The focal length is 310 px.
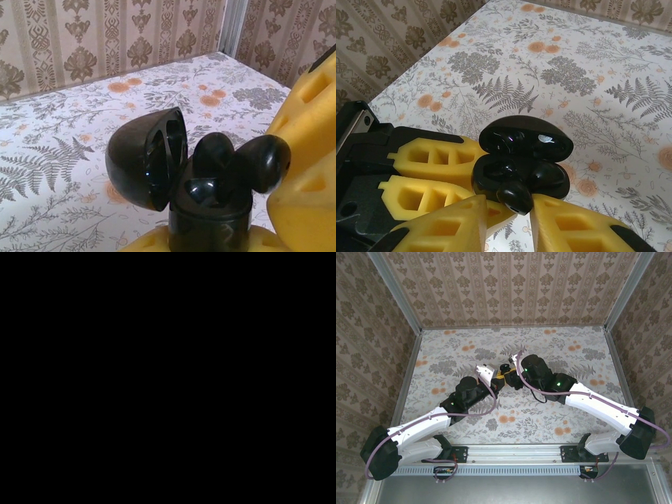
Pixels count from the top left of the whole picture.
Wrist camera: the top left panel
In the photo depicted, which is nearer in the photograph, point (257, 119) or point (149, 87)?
point (257, 119)

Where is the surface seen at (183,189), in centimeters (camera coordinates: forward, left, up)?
(7.6, -0.4, -1.6)

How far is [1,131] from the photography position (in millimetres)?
483

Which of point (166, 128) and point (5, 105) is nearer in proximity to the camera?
point (166, 128)

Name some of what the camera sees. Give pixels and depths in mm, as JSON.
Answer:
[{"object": "open charging case", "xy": [211, 219], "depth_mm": 64}, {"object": "earbud", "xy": [265, 162], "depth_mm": 71}]

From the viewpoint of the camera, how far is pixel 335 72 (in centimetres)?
8.3

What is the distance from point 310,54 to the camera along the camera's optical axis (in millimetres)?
702

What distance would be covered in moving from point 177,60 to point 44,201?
1.703ft

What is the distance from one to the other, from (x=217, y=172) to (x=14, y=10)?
538 mm

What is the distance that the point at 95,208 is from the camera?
38.0cm

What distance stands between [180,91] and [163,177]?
562 millimetres

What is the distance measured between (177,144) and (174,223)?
34 millimetres

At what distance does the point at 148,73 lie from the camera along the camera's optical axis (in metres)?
0.69

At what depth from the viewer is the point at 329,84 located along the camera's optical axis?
8.4 centimetres

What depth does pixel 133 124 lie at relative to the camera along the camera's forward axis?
3.29 inches

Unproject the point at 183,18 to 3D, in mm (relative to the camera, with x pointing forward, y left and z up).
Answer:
(745, -38, 257)

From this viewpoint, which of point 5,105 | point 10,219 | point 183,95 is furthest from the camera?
point 183,95

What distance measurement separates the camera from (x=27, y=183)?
40.5cm
